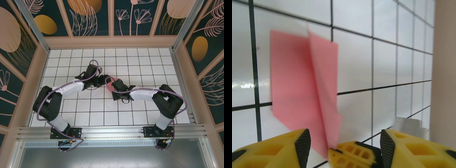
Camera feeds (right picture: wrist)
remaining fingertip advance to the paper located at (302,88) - 0.09 m
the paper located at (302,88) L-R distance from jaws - 0.05 m to the left
